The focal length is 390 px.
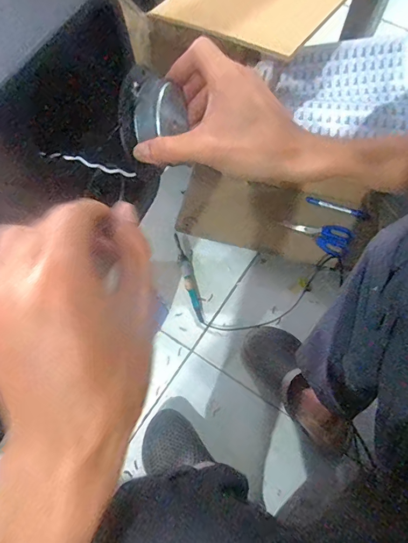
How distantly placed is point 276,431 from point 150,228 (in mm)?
486

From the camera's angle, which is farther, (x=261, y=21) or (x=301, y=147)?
(x=261, y=21)

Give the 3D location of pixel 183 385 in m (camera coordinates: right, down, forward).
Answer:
(-0.038, 0.215, 0.725)

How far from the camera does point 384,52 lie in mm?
676

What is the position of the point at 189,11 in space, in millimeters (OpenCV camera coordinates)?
(-26, -483, 715)

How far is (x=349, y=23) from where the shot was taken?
78.7 cm

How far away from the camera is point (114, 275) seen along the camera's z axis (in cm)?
17.8

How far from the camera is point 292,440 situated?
0.685 meters

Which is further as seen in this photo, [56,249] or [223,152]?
[223,152]

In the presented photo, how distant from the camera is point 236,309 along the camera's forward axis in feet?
2.569

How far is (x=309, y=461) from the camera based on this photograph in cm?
65.4

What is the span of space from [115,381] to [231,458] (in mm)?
585

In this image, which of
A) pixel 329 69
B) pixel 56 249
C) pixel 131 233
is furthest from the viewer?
pixel 329 69

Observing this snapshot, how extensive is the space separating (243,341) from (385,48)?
585 mm

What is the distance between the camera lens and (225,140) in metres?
0.290

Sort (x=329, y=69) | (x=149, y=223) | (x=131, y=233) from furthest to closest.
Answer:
(x=149, y=223), (x=329, y=69), (x=131, y=233)

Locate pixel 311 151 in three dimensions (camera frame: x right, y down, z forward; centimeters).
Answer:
(8.3, -9.3, 29.8)

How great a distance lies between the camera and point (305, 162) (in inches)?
11.70

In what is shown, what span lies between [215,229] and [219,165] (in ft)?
1.542

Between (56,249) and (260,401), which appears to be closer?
(56,249)

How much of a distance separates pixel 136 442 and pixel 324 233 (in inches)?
20.61

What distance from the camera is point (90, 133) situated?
0.339 m

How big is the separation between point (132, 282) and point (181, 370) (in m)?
0.584
